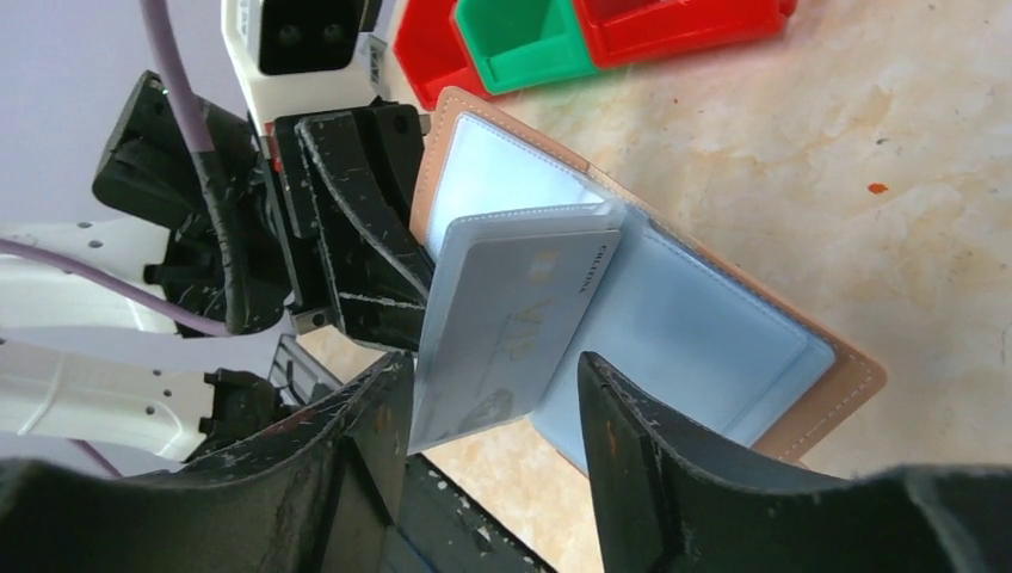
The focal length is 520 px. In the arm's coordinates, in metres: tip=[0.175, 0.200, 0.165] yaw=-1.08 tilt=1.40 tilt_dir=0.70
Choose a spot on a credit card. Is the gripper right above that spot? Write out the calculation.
Credit card: at (529, 281)
Where the gripper would land: (750, 425)
Offset right in the picture ≈ 0.016 m (as if seen from straight overhead; perspective puts the point's pixel left of the landing spot)
Offset up in the picture ≈ 0.020 m
Picture right, in the arm's axes = (cos(yaw), sin(yaw)) = (cos(-1.08), sin(-1.08)) = (0.471, -0.882)
Picture up, in the arm's axes = (-sin(yaw), cos(yaw)) = (0.882, 0.471)
Move = offset right * picture right + offset up * picture up = 0.016 * (0.471, -0.882) + 0.020 * (0.882, 0.471) = (0.025, -0.005) m
New position = tip + move = (0.175, 0.200) + (0.025, -0.005) = (0.200, 0.195) m
Distance to move = sqrt(0.025^2 + (-0.005)^2) = 0.025 m
Lined up (within 0.02 m)? 0.025 >= 0.02, so no
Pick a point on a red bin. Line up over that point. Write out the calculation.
Red bin: at (637, 30)
Where the gripper would land: (750, 425)
Offset right in the picture ≈ 0.003 m
Offset up in the picture ≈ 0.220 m
Picture right, in the arm's axes = (cos(yaw), sin(yaw)) = (cos(-1.08), sin(-1.08)) = (0.471, -0.882)
Picture up, in the arm's axes = (-sin(yaw), cos(yaw)) = (0.882, 0.471)
Move = offset right * picture right + offset up * picture up = 0.003 * (0.471, -0.882) + 0.220 * (0.882, 0.471) = (0.195, 0.101) m
New position = tip + move = (0.175, 0.200) + (0.195, 0.101) = (0.370, 0.301) m
Distance to move = sqrt(0.195^2 + 0.101^2) = 0.220 m
Lined up already (within 0.02 m)? 0.220 >= 0.02, so no
